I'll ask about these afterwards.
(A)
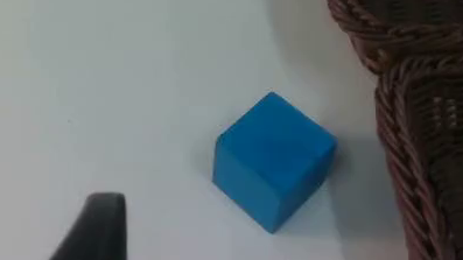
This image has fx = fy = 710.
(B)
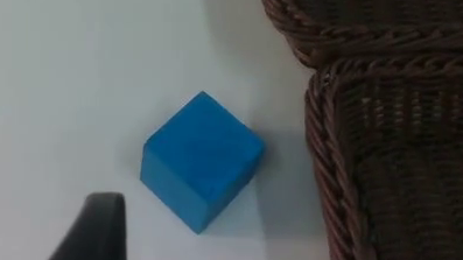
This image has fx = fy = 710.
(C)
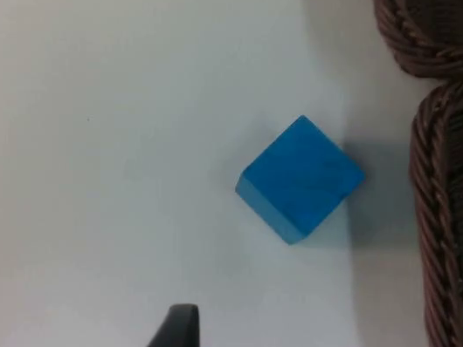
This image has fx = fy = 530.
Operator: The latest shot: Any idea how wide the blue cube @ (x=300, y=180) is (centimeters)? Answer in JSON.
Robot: {"value_cm": 6.3}
